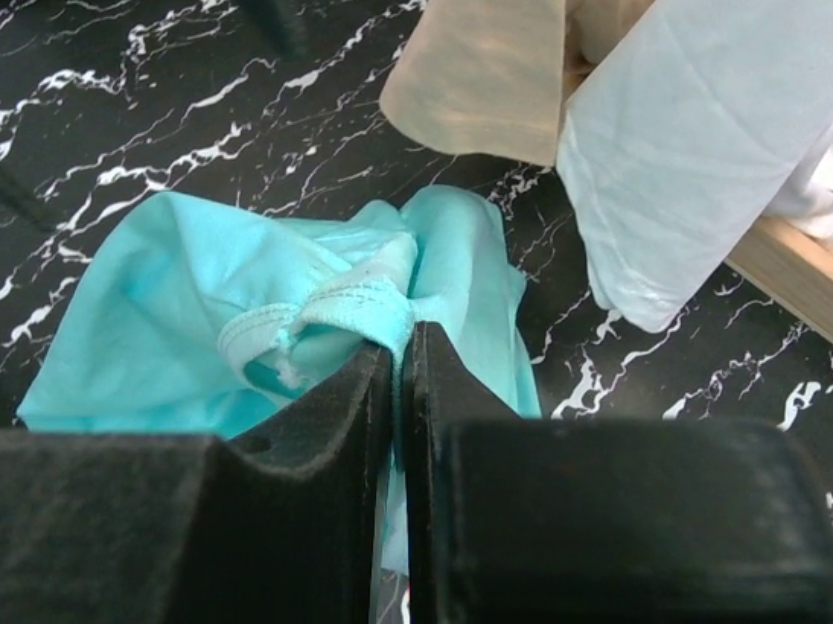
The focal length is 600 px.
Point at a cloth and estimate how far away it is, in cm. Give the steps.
Position in the image: (690, 125)
Opposite edges: (651, 9), (814, 144)
Apparent span = √((814 − 651)² + (144 − 9)²) = 212 px
Actual span ≈ 6.4 cm
Distance from the camera = focal length × actual span / apparent span = 600 × 6.4 / 212 = 18.1 cm
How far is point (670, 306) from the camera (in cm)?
25.7
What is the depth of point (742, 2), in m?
0.16
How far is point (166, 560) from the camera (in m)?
0.03
